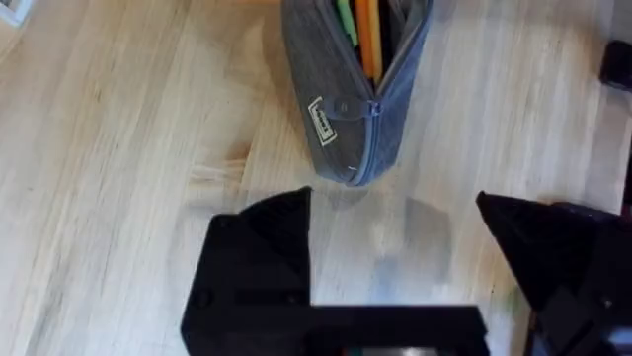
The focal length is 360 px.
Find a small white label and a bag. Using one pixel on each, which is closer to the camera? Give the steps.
Small white label: pixel (328, 134), depth ~ 29.6 cm
Bag: pixel (354, 114), depth ~ 26.1 cm
Depths: 26.1 < 29.6
Closer to the camera: bag
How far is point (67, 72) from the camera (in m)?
0.338
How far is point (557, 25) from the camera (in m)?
0.368
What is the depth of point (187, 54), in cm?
34.5
